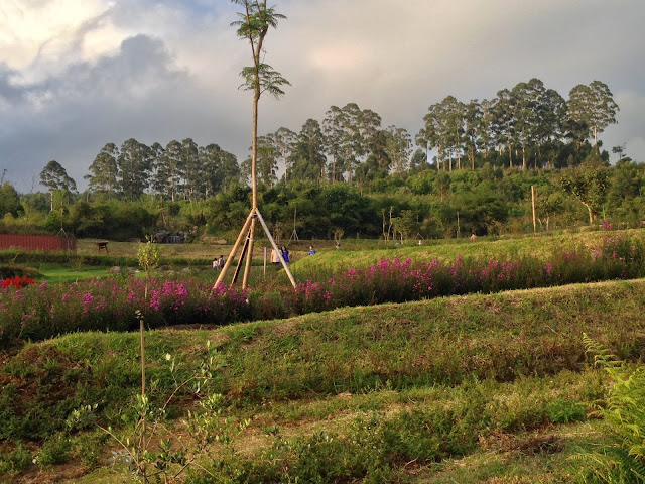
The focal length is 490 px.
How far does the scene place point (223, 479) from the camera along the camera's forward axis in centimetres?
295

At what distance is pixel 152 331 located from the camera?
6.43 meters

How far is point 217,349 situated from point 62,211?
118 ft

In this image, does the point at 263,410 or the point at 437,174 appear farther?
the point at 437,174

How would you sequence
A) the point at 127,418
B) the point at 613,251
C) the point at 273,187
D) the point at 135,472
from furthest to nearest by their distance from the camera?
1. the point at 273,187
2. the point at 613,251
3. the point at 127,418
4. the point at 135,472

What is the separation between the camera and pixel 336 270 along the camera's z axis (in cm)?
1007

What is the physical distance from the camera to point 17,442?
4.36 metres

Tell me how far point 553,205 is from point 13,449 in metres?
31.5

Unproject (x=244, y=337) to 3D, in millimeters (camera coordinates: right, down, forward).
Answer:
(-982, 1197, 6188)

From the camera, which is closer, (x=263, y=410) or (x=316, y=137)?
(x=263, y=410)

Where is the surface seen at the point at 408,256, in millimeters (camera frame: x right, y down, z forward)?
(2738, 464, 15641)

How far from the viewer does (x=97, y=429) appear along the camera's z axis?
4570 millimetres

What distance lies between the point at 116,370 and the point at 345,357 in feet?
8.28

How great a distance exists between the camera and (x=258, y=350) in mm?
5828

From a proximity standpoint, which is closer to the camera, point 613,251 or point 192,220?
point 613,251

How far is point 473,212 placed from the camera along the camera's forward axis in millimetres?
37969

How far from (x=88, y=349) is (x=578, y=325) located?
6.08 m

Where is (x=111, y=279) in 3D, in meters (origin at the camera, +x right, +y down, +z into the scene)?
(-3.70, 0.66, 8.63)

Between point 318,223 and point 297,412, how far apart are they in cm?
3530

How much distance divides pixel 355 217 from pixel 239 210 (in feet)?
32.6

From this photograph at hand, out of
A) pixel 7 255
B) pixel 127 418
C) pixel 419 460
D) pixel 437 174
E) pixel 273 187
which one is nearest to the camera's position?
pixel 419 460

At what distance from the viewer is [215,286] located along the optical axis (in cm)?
838

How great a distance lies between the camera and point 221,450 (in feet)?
11.5
